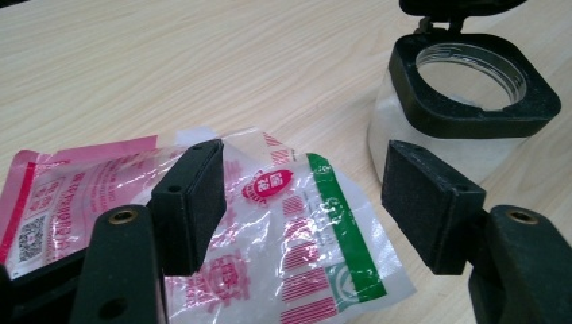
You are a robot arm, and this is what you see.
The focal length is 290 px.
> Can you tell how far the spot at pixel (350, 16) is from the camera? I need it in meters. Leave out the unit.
0.347
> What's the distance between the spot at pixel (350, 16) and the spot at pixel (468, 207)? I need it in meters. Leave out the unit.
0.334
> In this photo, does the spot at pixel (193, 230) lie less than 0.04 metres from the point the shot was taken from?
No.
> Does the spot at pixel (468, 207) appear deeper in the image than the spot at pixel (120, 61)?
No.
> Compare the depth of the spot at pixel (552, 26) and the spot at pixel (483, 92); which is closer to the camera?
spot at pixel (483, 92)
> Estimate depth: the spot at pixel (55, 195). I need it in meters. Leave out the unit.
0.176
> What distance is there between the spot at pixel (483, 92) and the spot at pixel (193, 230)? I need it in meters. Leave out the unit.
0.190
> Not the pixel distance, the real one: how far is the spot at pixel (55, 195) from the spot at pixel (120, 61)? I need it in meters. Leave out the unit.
0.174
